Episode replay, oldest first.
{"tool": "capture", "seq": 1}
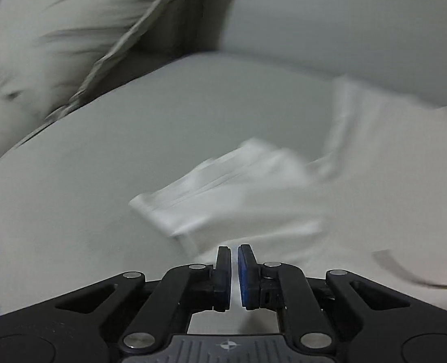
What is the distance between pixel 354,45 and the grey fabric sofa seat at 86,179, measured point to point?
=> 52.2 centimeters
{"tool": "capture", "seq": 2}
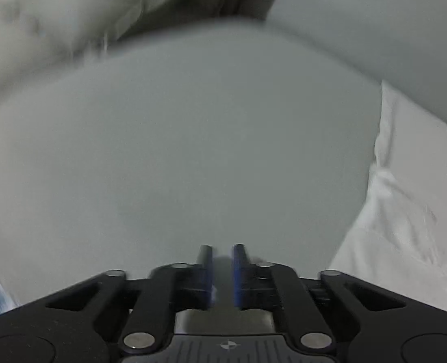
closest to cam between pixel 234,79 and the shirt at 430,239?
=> The shirt at 430,239
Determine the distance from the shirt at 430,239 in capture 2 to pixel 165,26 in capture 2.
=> 51.4 centimeters
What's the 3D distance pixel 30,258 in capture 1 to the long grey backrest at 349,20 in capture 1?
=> 63.0 centimeters
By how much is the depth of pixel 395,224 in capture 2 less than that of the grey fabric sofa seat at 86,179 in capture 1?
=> 4.3 centimeters
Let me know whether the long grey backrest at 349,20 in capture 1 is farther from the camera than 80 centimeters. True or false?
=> False
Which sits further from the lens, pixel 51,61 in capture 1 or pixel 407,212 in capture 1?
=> Pixel 51,61 in capture 1
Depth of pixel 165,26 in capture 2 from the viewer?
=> 48.5 centimeters
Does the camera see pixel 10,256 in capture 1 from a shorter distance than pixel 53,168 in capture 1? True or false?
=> True
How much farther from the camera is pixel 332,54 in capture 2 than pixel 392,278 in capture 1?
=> 34.0 centimeters
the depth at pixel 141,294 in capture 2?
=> 8.2 centimeters
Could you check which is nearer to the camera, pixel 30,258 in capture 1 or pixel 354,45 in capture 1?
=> Pixel 30,258 in capture 1
